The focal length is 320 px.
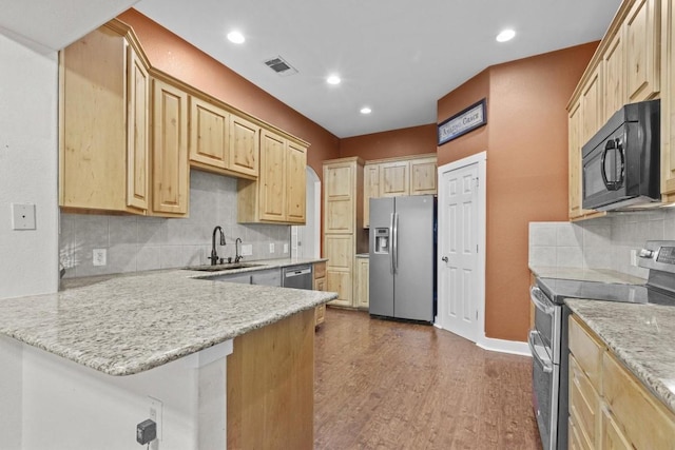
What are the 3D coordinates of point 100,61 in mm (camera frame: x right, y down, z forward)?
(-1252, -865, 1696)

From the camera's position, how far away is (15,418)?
4.21 feet

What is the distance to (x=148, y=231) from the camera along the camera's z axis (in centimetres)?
262

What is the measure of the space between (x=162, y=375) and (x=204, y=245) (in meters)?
2.36

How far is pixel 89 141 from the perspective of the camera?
1650 millimetres

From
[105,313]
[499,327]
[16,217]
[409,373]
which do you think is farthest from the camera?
[499,327]

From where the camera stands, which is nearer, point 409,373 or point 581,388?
point 581,388

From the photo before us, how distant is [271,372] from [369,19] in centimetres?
273

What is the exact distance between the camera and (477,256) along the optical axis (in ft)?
11.5

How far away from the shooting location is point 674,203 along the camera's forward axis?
55.8 inches

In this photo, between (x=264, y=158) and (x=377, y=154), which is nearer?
(x=264, y=158)

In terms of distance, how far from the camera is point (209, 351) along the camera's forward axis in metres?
0.87

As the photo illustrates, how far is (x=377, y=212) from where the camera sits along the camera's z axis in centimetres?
464

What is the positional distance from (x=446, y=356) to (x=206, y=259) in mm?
2518

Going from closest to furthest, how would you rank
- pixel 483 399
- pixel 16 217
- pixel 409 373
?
pixel 16 217
pixel 483 399
pixel 409 373

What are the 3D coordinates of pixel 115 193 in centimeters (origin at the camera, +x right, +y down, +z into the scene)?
(-125, -18, 181)

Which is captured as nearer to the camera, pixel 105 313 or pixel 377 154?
pixel 105 313

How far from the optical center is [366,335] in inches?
148

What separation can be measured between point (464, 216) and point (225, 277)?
2705 millimetres

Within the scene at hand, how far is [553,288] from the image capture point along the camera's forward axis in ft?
5.50

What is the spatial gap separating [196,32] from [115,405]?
290 centimetres

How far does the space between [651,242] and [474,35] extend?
7.00ft

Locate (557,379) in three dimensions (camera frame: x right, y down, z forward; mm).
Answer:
(998, 704, 1456)
